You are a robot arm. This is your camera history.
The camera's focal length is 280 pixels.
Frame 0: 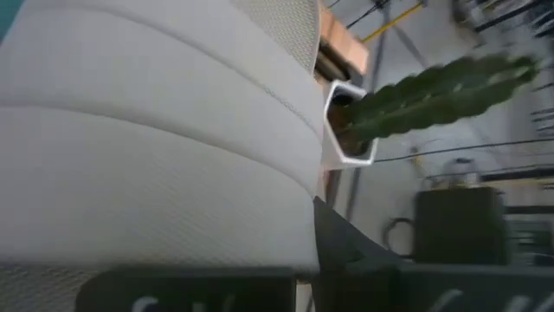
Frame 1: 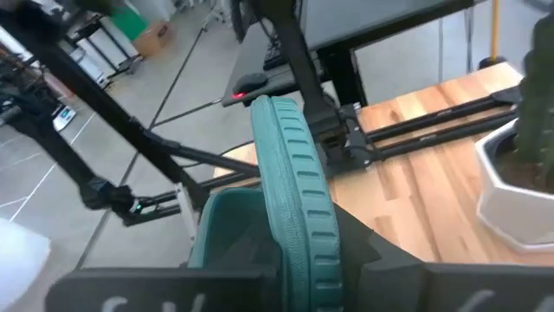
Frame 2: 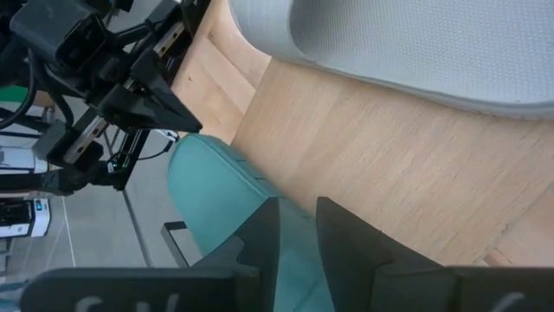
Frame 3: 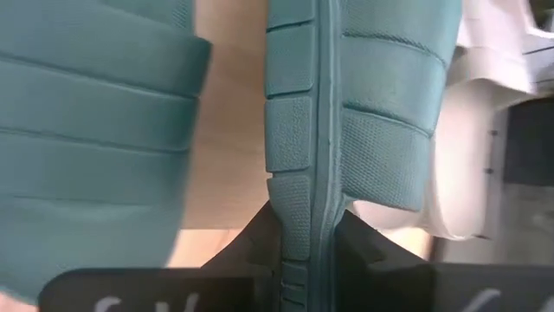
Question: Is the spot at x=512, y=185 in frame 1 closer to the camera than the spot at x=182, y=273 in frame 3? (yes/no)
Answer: No.

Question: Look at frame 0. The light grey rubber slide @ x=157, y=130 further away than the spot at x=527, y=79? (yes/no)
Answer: No.

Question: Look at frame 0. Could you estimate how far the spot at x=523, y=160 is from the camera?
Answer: About 3812 mm.

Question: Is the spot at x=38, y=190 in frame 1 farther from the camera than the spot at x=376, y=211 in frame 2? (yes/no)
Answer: Yes.

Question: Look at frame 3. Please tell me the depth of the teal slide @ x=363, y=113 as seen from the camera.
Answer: About 79 mm.

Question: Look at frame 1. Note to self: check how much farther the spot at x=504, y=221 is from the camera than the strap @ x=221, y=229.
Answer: About 231 mm.

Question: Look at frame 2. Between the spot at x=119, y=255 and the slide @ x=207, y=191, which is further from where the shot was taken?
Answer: The spot at x=119, y=255.

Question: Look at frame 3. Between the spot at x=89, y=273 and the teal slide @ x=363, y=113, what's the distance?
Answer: About 71 mm.

